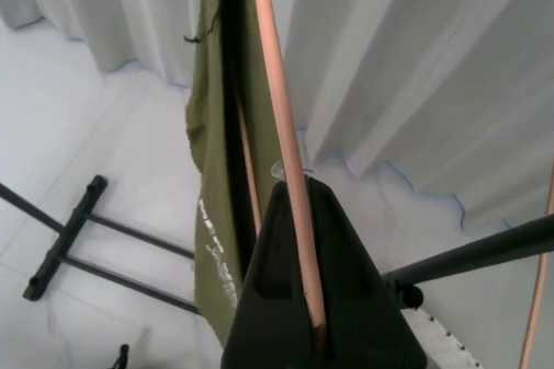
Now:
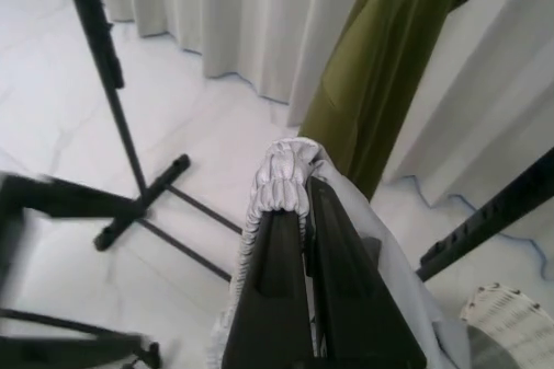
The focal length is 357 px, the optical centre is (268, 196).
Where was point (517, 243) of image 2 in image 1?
[439, 200]
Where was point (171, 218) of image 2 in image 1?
[100, 248]
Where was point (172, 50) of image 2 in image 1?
[56, 41]
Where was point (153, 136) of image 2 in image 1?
[59, 158]
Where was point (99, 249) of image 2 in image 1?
[31, 300]
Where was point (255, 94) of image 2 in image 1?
[163, 82]
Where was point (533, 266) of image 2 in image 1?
[455, 217]
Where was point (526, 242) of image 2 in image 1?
[447, 197]
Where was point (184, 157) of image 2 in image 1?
[98, 178]
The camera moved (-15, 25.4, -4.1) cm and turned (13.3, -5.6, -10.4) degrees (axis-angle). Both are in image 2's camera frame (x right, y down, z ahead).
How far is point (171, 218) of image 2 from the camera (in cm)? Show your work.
In image 1: (100, 248)
Lens distortion: small
With the camera's turn undone = (100, 248) rotated by (-13.3, 5.6, 10.4) degrees = (119, 303)
Parallax in y = 303 - 218 = 85 px
Pixels from centre = 303 - 196 = 107 px
Depth = (focal length × move down - pixels from centre × move ahead) / parallax = (357 × 25.4 - 107 × (-4.1)) / 85 = (9067.8 - (-438.7)) / 85 = 9506.5 / 85 = 111.8 cm
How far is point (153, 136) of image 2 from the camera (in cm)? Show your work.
In image 1: (59, 158)
Lens distortion: small
With the camera's turn undone = (59, 158) rotated by (-13.3, 5.6, 10.4) degrees = (107, 209)
Parallax in y = 209 - 136 = 73 px
Pixels from centre = 209 - 196 = 13 px
Depth = (focal length × move down - pixels from centre × move ahead) / parallax = (357 × 25.4 - 13 × (-4.1)) / 73 = (9067.8 - (-53.3)) / 73 = 9121.1 / 73 = 124.9 cm
